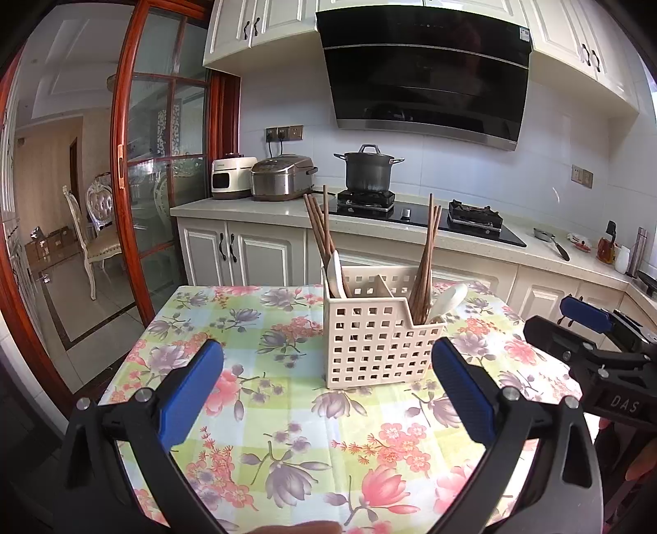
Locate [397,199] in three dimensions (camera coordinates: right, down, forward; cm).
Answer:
(36.4, -36.4, 124.1)

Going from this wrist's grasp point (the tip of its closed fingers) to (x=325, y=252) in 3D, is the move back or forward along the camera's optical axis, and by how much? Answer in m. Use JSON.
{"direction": "forward", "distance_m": 0.182}

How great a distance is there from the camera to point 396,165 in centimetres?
120.5

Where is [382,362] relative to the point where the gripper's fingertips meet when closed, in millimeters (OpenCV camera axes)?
(70, 81, 169)

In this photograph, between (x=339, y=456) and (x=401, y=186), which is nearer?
(x=339, y=456)

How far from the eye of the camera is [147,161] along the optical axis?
3.339 ft

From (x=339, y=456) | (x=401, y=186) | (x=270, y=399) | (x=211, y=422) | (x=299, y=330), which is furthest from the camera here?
(x=401, y=186)

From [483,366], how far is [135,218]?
1.527 metres

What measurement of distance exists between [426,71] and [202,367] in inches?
47.44

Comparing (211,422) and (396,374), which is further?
(396,374)

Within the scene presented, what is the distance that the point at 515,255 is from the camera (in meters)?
0.623

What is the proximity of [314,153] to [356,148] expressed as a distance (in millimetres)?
247

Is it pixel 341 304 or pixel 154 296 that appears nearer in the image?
pixel 341 304

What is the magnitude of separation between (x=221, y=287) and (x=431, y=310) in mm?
462

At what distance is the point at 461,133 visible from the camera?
0.935 metres

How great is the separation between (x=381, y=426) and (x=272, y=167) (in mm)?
1088

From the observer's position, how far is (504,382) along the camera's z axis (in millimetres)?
303

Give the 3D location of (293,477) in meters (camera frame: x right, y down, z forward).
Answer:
(-0.035, 0.217, 0.199)

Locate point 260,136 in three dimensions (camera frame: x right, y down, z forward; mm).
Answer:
(-425, -848, 1416)

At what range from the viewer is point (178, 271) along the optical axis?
4.721 ft

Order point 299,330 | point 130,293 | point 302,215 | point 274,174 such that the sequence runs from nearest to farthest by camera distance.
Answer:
1. point 299,330
2. point 302,215
3. point 274,174
4. point 130,293

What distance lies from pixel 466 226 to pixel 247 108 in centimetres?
148.1

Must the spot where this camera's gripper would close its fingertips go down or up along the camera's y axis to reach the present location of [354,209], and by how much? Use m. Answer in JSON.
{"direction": "up", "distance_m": 0.269}

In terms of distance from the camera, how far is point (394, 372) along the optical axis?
311mm

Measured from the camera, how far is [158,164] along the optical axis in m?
1.100

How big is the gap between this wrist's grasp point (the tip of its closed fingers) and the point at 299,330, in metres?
0.321

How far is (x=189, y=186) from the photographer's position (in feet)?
4.545
